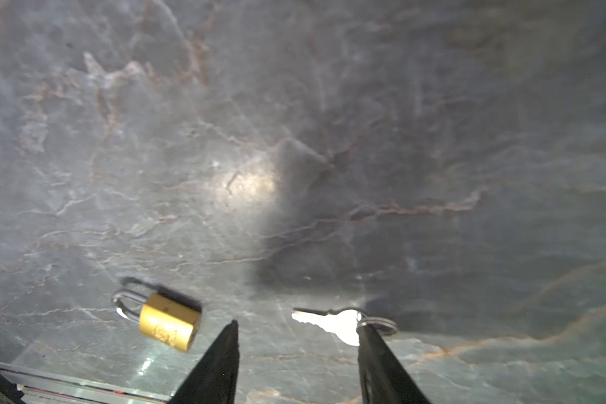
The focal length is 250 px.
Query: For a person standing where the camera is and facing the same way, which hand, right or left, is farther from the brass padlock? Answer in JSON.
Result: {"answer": "right"}
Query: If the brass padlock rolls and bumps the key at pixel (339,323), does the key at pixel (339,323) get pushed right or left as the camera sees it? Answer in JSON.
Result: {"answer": "right"}
